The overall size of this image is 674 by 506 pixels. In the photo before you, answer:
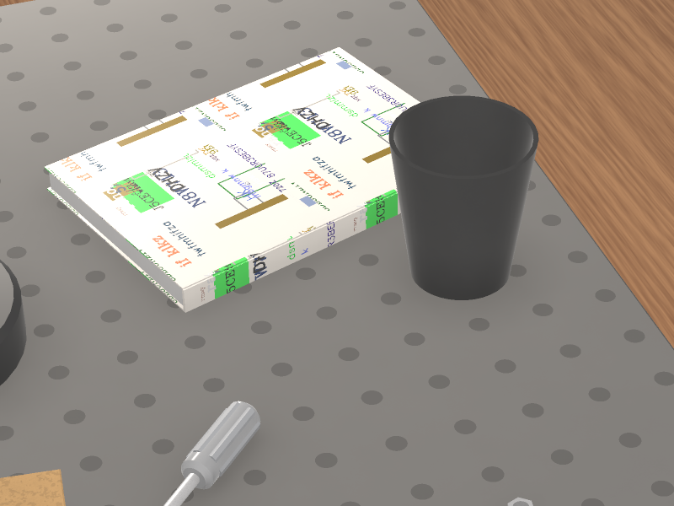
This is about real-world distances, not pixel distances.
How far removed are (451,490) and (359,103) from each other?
1.169ft

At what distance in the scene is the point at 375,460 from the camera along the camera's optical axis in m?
1.119

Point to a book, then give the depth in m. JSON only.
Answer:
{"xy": [243, 178], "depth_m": 1.303}

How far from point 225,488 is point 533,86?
1.974 metres

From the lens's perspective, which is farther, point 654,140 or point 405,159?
point 654,140

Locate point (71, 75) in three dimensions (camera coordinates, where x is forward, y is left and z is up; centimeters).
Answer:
(143.8, 18.5, 12.4)

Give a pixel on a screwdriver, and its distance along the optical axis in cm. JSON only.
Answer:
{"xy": [216, 449], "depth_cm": 109.8}

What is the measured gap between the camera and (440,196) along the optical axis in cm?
117.3

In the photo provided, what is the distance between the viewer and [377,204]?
1283 mm

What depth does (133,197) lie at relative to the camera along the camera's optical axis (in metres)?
1.288

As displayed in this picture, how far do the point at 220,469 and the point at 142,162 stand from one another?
288mm

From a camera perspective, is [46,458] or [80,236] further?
[80,236]

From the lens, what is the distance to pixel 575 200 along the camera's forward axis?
2781 mm

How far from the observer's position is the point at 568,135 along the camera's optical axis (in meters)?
2.907

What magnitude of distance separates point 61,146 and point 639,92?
174.8 centimetres

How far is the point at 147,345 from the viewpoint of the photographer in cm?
120.0

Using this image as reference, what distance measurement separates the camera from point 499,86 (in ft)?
9.882

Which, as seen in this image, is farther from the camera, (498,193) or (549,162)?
(549,162)

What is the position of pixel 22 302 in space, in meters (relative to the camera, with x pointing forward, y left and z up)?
(1.196, 0.183, -0.029)
